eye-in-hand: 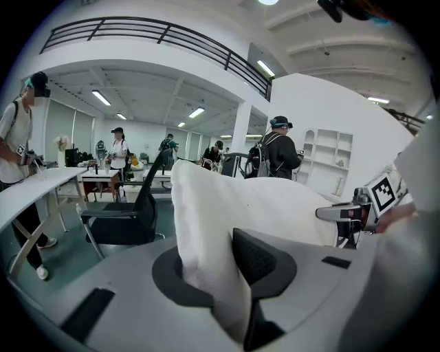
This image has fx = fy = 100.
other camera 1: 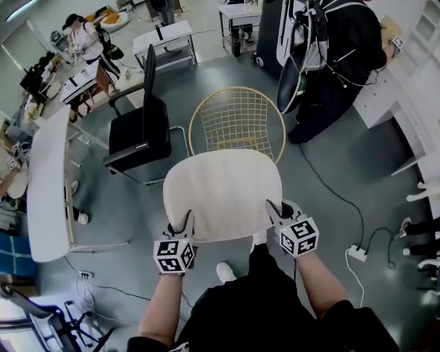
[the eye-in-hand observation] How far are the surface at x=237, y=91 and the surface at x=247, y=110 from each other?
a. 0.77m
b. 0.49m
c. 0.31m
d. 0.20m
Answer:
b
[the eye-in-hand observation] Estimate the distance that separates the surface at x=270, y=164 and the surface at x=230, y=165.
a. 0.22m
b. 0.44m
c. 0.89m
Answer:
c
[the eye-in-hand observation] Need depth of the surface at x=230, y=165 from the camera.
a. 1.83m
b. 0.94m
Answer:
a
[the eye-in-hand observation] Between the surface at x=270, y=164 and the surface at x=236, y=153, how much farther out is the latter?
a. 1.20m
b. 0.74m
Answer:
b
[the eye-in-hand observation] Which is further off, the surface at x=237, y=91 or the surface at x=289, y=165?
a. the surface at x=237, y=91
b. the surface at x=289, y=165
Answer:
a
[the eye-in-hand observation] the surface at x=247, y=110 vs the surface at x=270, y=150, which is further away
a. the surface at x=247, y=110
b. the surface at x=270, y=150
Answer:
a
